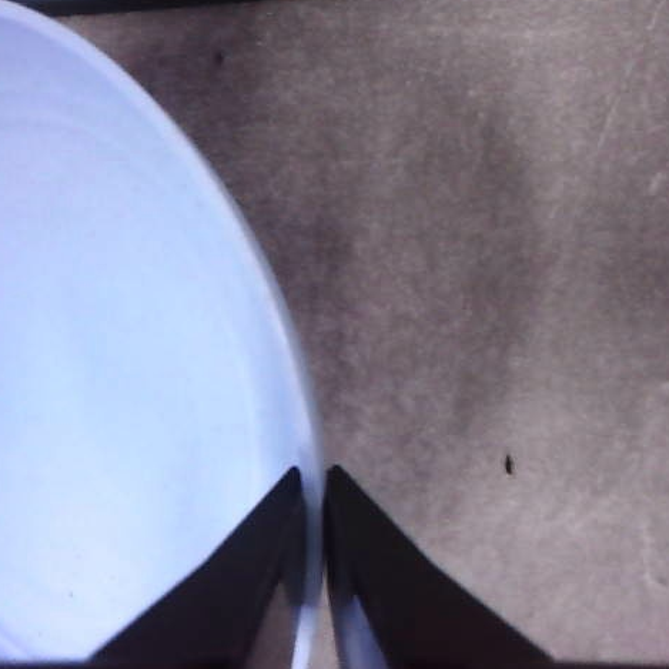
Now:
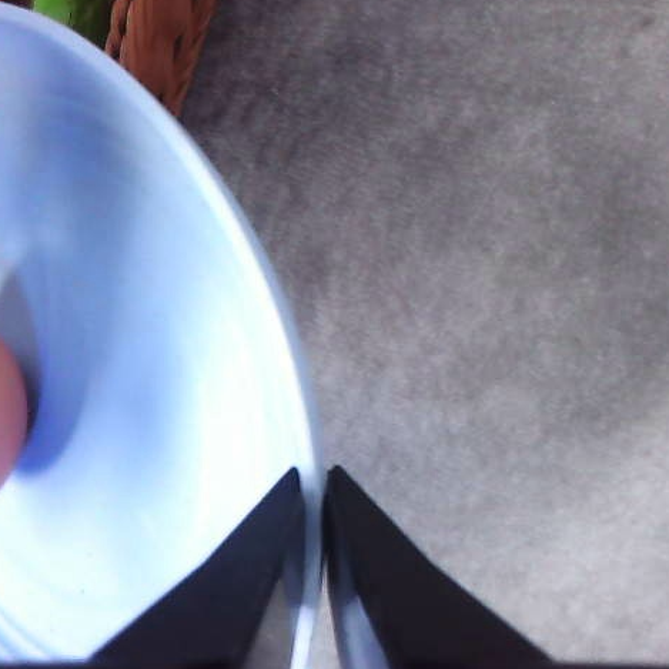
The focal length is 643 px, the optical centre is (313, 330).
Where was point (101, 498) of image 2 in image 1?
out of view
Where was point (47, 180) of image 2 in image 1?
out of view
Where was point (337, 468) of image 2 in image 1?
on the gripper
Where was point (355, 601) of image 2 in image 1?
on the gripper
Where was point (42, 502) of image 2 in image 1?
out of view
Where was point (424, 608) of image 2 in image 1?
on the gripper
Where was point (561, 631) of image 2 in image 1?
hidden
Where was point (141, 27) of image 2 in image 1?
out of view
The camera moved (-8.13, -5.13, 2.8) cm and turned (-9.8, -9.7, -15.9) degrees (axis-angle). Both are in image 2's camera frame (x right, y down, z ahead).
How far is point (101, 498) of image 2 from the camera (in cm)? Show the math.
In image 1: out of view, so can't triangulate
Estimated depth ≈ 17.3 cm
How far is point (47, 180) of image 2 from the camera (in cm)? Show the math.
In image 1: out of view, so can't triangulate
Estimated depth ≈ 16.1 cm
